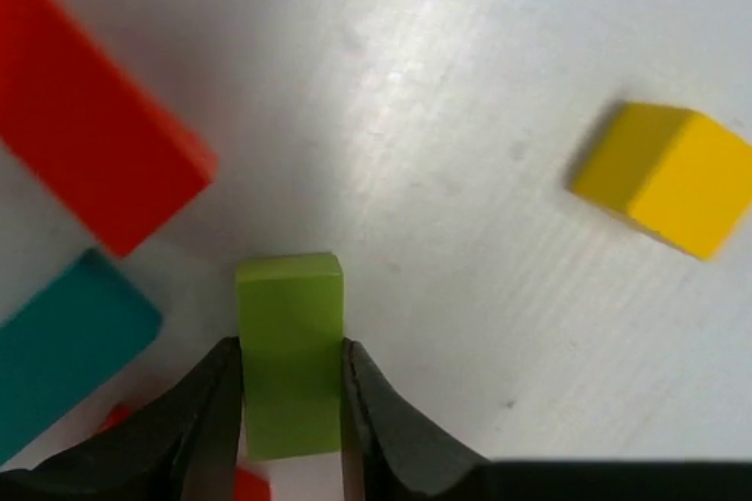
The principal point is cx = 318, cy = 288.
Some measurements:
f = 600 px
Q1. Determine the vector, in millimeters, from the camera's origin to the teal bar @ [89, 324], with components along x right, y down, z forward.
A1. [-52, 8, 136]

